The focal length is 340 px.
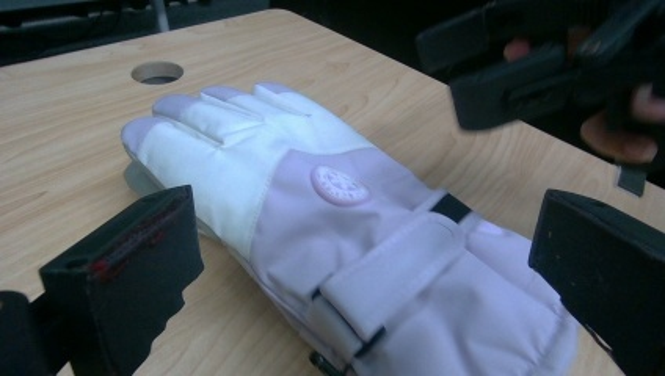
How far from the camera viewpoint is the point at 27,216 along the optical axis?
0.694 ft

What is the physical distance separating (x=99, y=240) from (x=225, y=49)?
39.5 centimetres

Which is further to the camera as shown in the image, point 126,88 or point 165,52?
point 165,52

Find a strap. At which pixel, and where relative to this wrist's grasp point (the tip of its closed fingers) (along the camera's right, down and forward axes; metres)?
[392,274], offset (0.014, 0.029, 0.024)

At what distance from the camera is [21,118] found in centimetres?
27.4

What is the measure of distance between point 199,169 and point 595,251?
0.514ft

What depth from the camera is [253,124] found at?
0.599 ft

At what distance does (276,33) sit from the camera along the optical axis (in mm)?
455

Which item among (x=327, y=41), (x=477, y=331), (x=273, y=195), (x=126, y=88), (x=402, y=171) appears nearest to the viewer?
(x=477, y=331)

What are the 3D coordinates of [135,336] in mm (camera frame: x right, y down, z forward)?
(-37, 28, 64)

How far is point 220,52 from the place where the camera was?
399 mm

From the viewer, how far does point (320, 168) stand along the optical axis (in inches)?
6.39

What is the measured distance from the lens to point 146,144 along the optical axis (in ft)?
0.61

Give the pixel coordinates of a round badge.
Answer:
[337, 185]

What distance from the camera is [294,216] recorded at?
15.3 centimetres

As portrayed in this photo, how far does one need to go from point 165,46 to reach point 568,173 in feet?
1.47

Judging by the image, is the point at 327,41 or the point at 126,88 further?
the point at 327,41

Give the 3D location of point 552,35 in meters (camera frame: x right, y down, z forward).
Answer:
(0.116, -0.080, 0.176)

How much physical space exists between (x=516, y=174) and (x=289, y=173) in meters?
0.24
